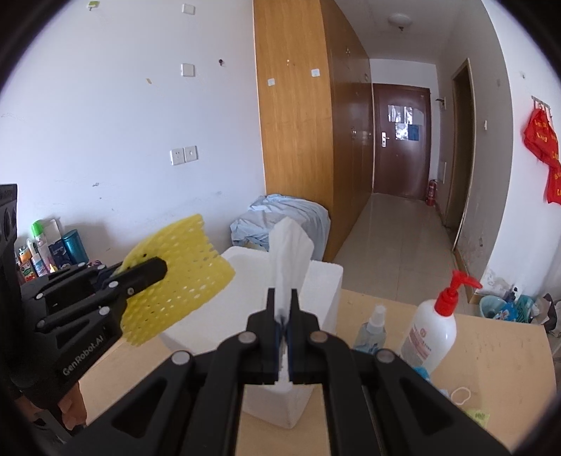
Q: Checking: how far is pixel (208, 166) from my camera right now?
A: 1.24m or so.
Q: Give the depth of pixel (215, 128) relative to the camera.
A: About 1.22m.
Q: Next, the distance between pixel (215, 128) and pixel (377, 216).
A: I get 2.32m.
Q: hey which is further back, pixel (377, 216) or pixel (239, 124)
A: Pixel (377, 216), by depth.
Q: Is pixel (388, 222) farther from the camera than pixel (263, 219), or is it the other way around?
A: That's pixel (388, 222).
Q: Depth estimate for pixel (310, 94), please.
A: Roughly 1.31m from the viewpoint.
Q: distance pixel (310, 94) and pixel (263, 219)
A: They're about 0.95m apart.
